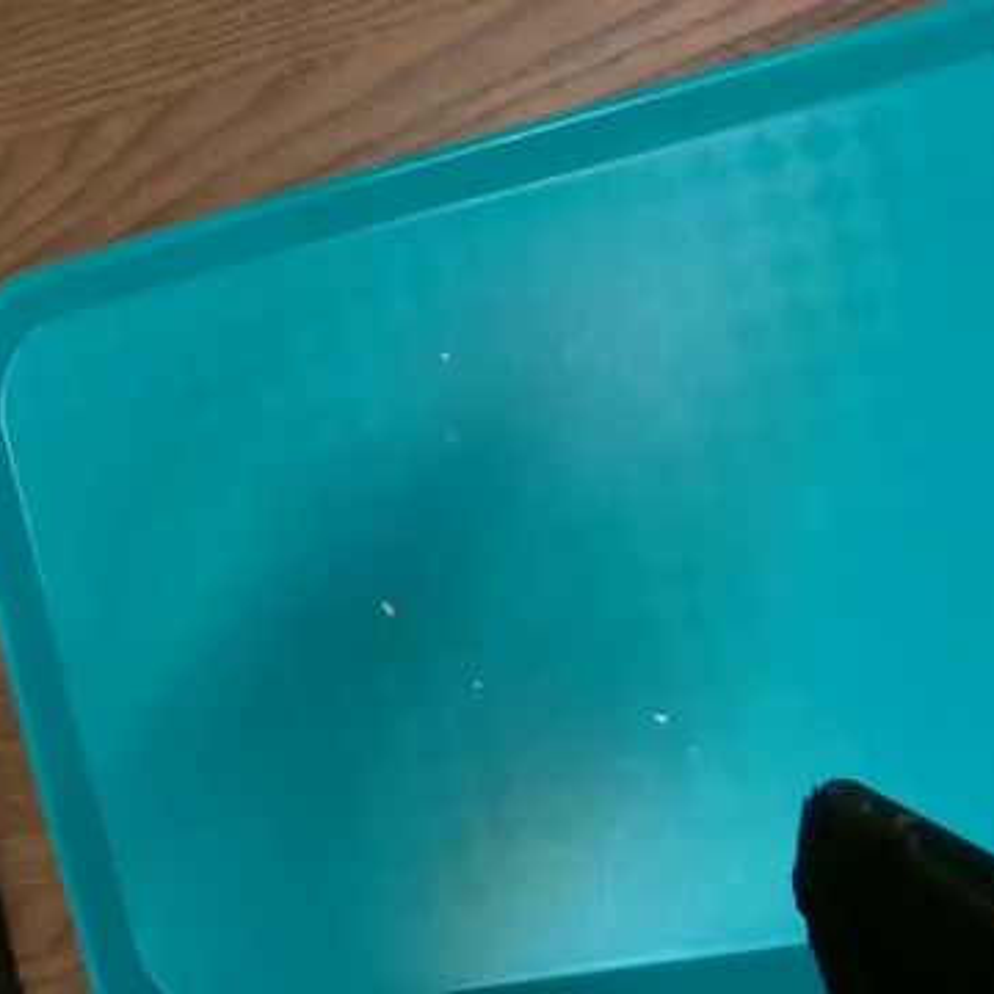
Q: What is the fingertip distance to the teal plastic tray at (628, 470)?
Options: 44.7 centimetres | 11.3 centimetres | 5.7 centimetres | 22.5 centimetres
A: 22.5 centimetres
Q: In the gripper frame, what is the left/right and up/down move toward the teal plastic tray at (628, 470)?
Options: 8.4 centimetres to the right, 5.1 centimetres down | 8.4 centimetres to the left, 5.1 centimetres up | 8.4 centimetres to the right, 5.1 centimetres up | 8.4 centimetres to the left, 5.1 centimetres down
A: 8.4 centimetres to the right, 5.1 centimetres down
